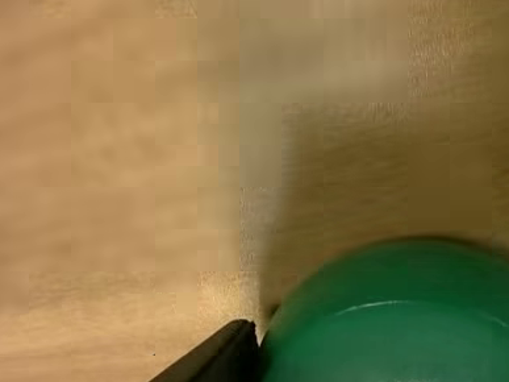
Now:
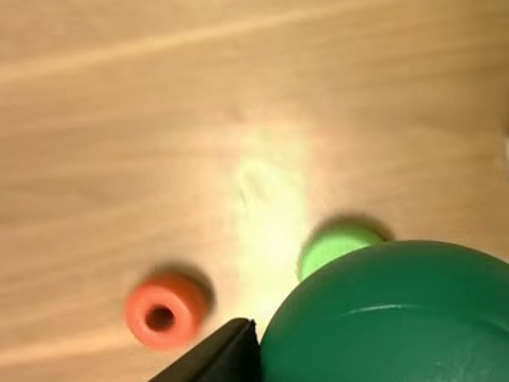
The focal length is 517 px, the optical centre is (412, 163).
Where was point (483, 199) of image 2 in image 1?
out of view
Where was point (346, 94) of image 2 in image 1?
out of view
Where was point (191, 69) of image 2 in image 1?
out of view
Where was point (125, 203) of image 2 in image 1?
out of view
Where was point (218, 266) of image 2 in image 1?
out of view
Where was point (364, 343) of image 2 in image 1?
moved
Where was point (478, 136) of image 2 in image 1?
out of view
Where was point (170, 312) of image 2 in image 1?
out of view
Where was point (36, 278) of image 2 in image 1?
out of view
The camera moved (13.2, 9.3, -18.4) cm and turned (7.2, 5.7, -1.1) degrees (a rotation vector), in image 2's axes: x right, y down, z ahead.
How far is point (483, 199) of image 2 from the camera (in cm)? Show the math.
In image 1: out of view, so can't triangulate
Depth ≈ 29.2 cm
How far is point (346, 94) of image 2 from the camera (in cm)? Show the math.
In image 1: out of view, so can't triangulate
Depth ≈ 27.9 cm
